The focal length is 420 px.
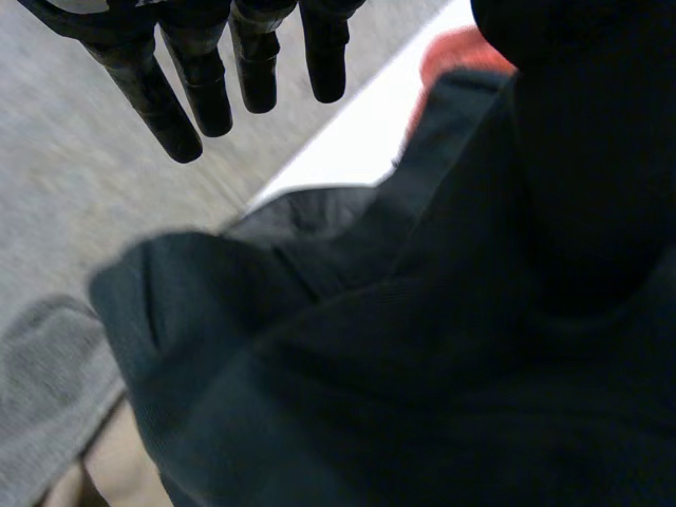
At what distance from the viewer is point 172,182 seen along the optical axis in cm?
57.7

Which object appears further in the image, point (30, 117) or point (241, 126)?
point (241, 126)

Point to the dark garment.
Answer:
[423, 358]

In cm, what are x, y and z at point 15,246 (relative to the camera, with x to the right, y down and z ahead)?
(-38.5, -1.2, 48.8)

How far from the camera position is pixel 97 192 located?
1.728 feet

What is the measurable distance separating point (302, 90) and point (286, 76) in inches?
1.30

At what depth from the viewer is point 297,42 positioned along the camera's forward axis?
64.6cm

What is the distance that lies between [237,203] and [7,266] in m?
0.294

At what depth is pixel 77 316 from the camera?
1.080ft

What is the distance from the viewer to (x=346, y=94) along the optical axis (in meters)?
0.714

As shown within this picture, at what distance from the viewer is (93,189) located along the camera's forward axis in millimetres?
524

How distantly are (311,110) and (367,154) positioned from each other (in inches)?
6.81

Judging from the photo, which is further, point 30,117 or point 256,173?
point 256,173

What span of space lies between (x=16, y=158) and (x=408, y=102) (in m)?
0.512

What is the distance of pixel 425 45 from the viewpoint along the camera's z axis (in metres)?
0.732

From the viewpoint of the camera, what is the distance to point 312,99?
0.678 m

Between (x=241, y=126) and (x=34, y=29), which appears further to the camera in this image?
(x=241, y=126)

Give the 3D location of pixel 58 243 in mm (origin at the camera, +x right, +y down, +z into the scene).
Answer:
(-349, -17, 512)
